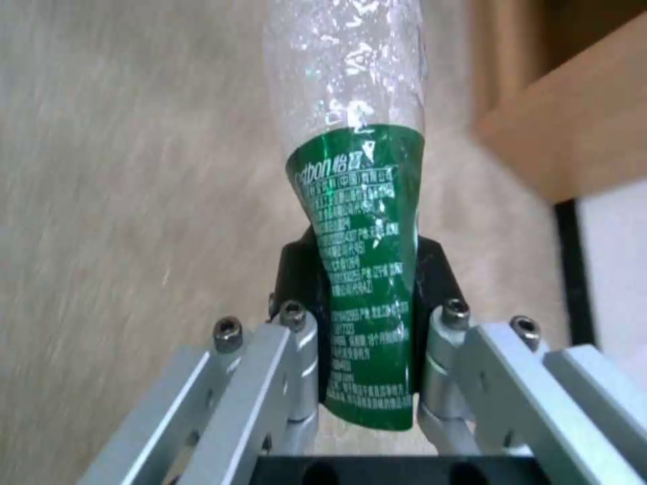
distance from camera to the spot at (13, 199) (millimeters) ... 229
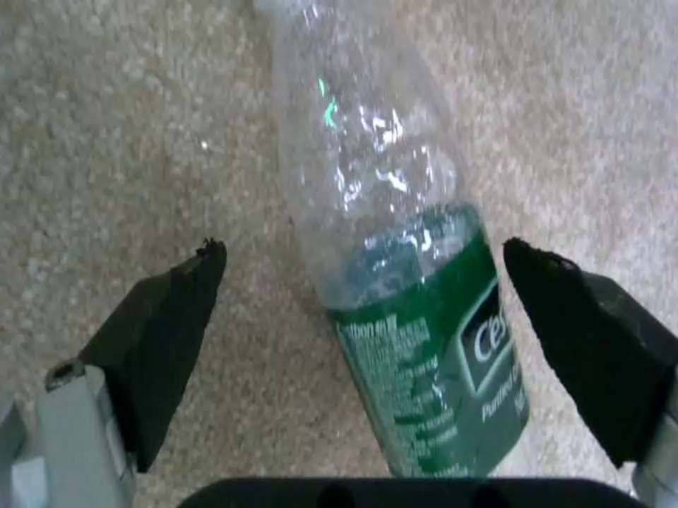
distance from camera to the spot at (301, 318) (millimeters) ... 147
